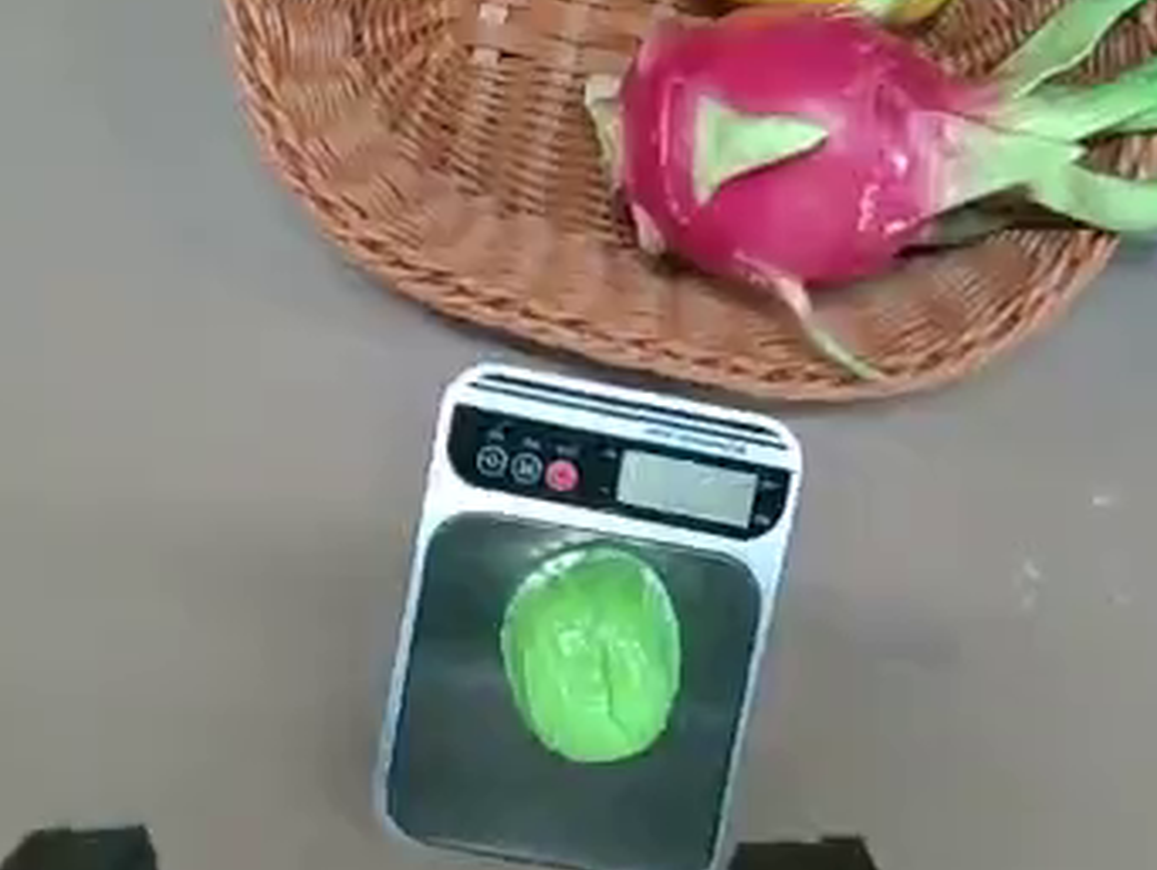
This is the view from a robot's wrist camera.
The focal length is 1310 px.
Q1. If the green apple rolls and bumps the pink dragon fruit at <803, 147>, does the pink dragon fruit at <803, 147> get pushed left or right as the camera sees it?
A1. right

Q2. Does a tool sliding straight from the pink dragon fruit at <803, 147> to the green apple move toward the image's left edge?
A2. yes

Q3. If the photo is trimmed a little at a time from the top, which of the pink dragon fruit at <803, 147> or the green apple gets cut off first?
A3. the pink dragon fruit

